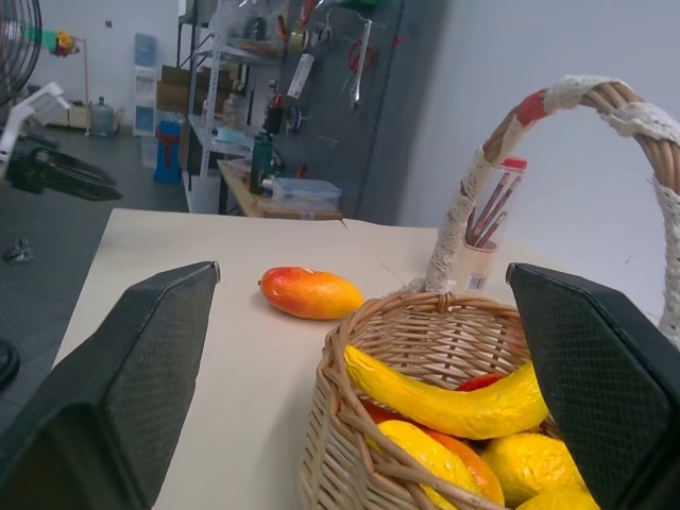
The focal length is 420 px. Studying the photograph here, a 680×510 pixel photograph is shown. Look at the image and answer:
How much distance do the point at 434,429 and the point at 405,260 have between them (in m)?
0.419

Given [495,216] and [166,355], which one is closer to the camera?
[166,355]

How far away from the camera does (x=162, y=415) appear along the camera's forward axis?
0.070m

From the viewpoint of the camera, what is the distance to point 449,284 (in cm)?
31.9

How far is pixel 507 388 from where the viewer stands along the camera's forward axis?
266 mm

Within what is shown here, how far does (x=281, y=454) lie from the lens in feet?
0.919

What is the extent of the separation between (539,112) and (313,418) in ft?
0.676

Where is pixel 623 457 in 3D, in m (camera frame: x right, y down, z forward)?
(0.043, 0.031, 0.063)

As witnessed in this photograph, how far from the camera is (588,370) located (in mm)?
71

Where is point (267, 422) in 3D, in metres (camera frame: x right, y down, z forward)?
(-0.050, 0.122, 0.302)

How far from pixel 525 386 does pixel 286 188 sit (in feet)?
3.379

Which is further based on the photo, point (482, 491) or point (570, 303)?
point (482, 491)

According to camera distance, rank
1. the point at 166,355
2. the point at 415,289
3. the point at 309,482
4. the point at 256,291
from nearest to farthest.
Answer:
the point at 166,355 < the point at 309,482 < the point at 415,289 < the point at 256,291

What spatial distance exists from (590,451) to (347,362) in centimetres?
17.1

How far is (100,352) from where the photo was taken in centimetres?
6.0

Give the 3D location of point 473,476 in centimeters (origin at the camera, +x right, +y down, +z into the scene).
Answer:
(7.2, 11.7, 21.8)

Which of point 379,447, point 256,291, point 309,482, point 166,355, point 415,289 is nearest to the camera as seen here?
point 166,355

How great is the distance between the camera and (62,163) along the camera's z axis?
1.393 feet

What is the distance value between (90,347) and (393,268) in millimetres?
569

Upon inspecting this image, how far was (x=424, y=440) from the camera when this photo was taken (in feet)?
0.717

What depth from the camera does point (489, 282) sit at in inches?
25.75

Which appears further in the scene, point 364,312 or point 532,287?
point 364,312

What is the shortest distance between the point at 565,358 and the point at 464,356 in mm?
262
